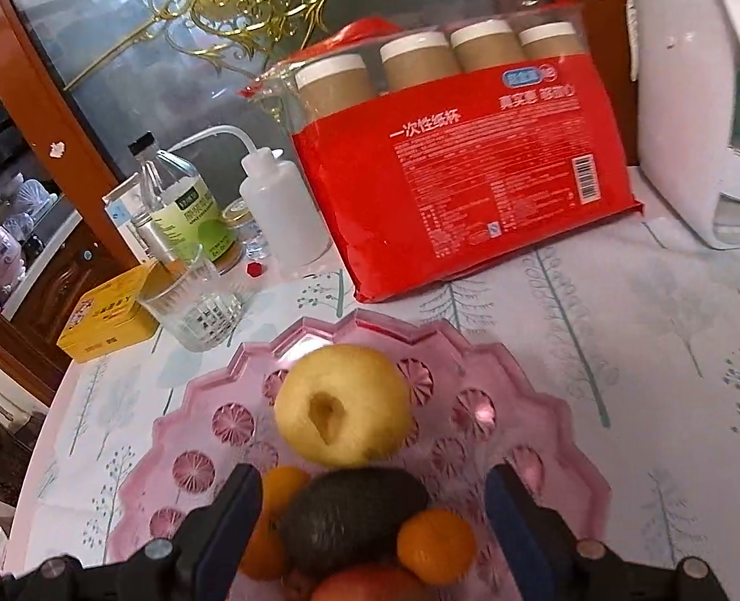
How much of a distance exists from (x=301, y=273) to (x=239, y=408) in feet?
0.637

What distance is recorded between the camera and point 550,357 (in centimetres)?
25.7

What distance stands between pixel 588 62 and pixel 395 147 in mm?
196

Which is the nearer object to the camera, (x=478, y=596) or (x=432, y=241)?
(x=478, y=596)

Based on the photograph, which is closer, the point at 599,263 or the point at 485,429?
the point at 485,429

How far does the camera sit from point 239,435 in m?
0.243

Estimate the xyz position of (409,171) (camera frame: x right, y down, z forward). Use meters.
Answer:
(0.028, -0.095, 0.276)

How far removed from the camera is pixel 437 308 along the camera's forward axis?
0.321 meters

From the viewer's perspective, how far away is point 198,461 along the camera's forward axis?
0.229 m

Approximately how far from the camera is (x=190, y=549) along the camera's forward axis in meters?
0.067

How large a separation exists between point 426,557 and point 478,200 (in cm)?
24.5

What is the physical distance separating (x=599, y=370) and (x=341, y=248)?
21.5cm

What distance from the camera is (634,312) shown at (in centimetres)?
26.1

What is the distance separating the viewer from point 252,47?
0.378 m

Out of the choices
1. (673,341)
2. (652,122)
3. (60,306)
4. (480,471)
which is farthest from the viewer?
(60,306)

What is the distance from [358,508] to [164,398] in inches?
10.49

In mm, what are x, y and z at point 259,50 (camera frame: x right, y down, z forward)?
(-126, -298, 381)

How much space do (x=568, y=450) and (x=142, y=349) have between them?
45.3 centimetres

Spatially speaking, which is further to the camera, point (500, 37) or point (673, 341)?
point (500, 37)

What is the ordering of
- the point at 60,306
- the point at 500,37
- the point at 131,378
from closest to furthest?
the point at 500,37
the point at 131,378
the point at 60,306

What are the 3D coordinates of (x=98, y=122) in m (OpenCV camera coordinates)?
(-0.374, -0.269, 0.416)

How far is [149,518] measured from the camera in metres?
0.194

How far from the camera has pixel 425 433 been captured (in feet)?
0.721
